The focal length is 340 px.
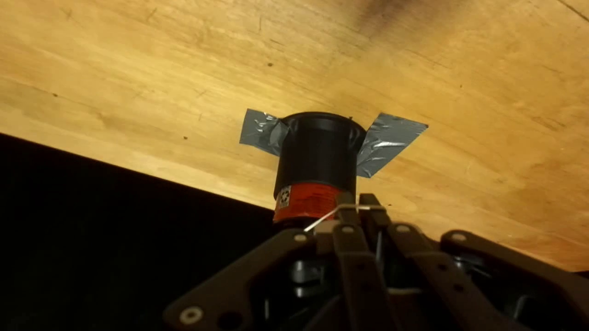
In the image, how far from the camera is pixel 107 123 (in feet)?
1.262

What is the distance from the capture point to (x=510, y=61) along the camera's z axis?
0.786 feet

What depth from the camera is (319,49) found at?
0.820 ft

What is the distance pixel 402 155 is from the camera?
372mm

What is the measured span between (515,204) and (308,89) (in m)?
0.338

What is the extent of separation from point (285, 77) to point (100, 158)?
1.086ft

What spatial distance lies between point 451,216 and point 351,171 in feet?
0.881

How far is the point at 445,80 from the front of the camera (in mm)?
263

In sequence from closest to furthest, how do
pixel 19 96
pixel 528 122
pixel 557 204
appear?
1. pixel 528 122
2. pixel 19 96
3. pixel 557 204

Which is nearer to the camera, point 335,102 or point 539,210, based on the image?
point 335,102

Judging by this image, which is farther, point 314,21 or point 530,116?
point 530,116

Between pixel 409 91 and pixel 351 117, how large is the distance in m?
0.061

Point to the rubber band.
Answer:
(322, 218)

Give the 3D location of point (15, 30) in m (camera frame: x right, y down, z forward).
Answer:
(-0.222, -0.109, 0.269)

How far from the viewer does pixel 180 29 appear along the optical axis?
24.7 centimetres

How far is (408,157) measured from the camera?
1.235 ft

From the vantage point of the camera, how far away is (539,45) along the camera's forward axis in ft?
0.735

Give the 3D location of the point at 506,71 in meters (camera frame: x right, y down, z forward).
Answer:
(0.154, -0.070, 0.248)
